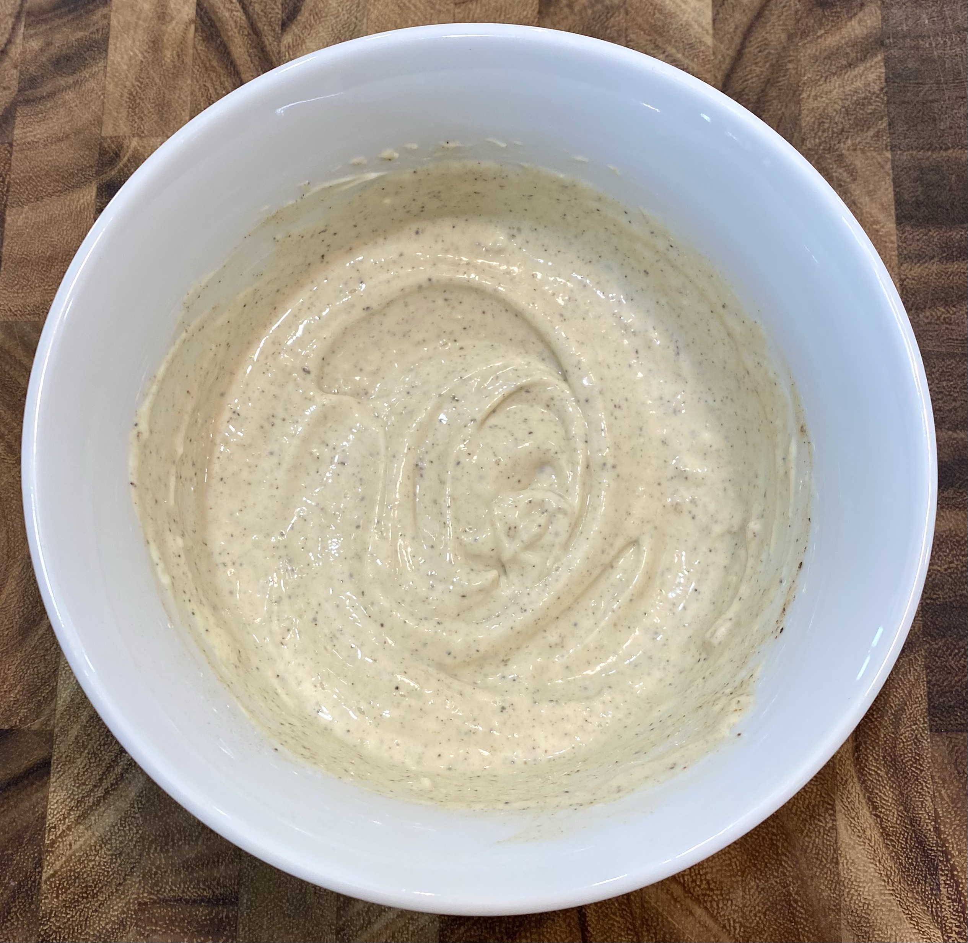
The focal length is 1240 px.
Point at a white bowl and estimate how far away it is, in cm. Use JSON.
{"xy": [667, 181], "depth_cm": 23.2}
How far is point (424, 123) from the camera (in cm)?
23.2
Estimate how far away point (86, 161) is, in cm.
25.4
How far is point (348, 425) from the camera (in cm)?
25.8
